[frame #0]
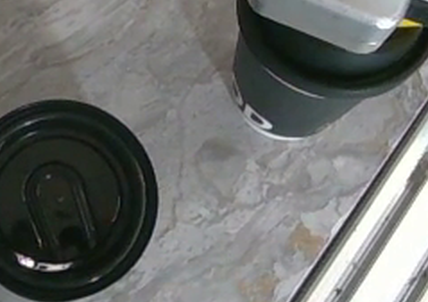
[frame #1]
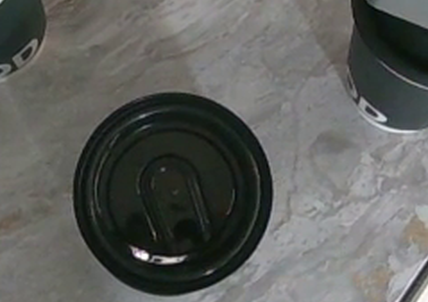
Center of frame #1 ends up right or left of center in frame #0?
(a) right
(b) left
b

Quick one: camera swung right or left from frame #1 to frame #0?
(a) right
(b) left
a

